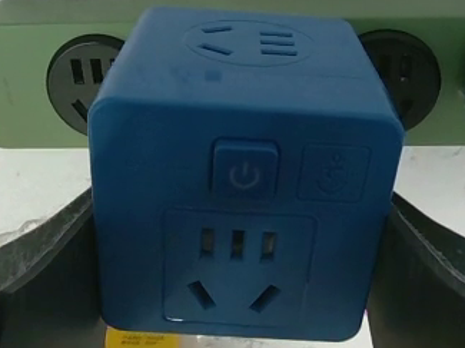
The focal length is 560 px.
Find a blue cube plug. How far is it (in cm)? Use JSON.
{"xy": [245, 133], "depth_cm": 10.2}
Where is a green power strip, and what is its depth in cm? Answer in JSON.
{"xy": [5, 52], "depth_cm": 17.8}
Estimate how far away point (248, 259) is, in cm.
11.4
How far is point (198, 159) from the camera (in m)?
0.104
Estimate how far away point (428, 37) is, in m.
0.170
